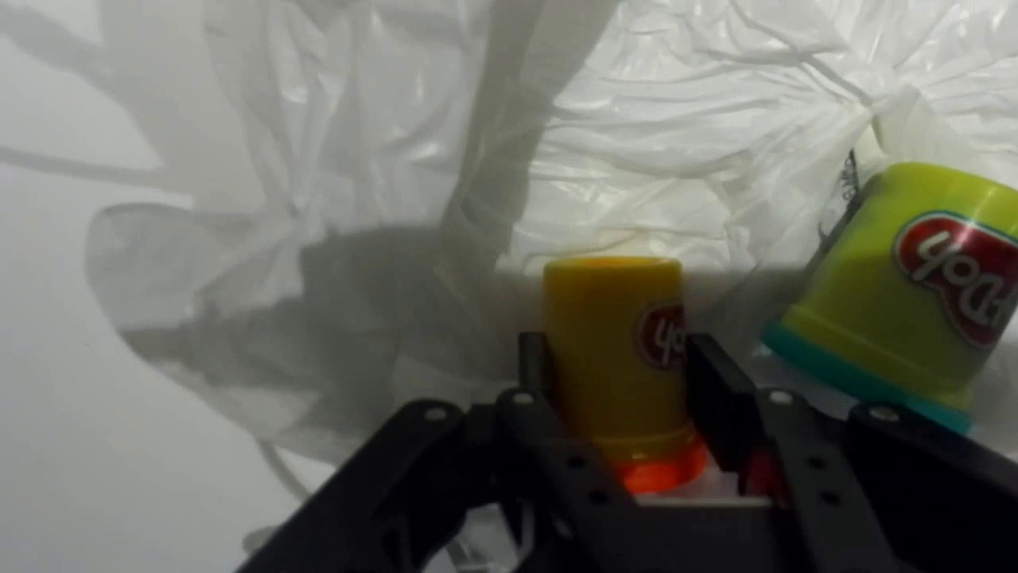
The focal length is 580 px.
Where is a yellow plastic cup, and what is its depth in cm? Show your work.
Pixel: (616, 359)
Edge pixels: (557, 383), (682, 366)
Span in pixels = √((682 - 557)² + (383 - 366)²) = 126 px
Physical span ≈ 3.2 cm
Distance from the camera = focal length × physical span / span in pixels = 580 × 3.2 / 126 = 14.7 cm
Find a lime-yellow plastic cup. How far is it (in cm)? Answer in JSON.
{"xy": [915, 279], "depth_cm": 13.7}
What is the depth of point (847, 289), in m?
0.145
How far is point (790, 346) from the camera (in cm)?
15.3
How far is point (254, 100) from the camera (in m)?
0.193
